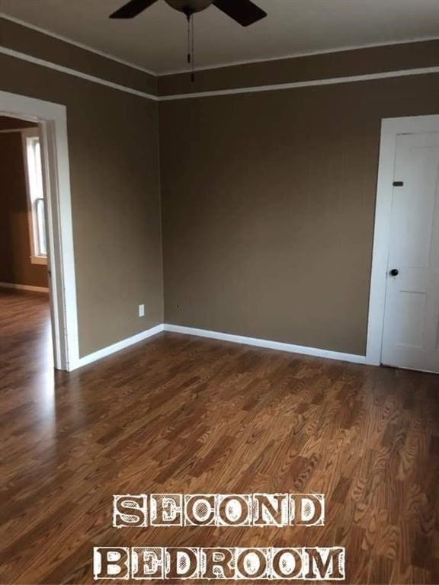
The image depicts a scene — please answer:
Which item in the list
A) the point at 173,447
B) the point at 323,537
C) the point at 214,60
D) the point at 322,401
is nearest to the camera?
the point at 323,537

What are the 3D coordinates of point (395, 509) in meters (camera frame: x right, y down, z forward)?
(0.89, 1.09, 2.34)

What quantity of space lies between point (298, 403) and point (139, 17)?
9.86 feet

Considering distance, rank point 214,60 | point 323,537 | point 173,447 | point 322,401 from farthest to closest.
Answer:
point 214,60 → point 322,401 → point 173,447 → point 323,537

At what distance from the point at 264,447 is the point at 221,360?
156 cm

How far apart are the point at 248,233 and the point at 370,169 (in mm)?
1280

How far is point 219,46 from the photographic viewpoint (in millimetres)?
3881

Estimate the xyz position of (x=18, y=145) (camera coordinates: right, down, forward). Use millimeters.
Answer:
(-2942, -2149, 6820)

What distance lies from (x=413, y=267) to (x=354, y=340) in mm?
850

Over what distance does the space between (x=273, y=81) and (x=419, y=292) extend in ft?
7.54

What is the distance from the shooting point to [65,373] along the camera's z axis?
13.3ft

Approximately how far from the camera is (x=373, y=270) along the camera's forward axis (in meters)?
4.11

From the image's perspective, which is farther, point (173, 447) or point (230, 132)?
point (230, 132)

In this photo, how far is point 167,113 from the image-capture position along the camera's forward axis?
4.82m

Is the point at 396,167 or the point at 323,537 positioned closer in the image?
the point at 323,537

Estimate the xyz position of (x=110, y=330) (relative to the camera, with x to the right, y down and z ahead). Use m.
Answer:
(-1.07, 0.38, 4.57)

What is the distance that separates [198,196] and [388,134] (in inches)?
74.8

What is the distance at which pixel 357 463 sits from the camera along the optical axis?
2.74 meters

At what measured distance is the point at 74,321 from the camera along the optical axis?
4.11 metres

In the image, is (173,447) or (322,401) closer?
(173,447)

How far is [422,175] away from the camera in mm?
3816

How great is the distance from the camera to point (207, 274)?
4934 mm

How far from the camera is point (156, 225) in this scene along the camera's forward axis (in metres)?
5.03
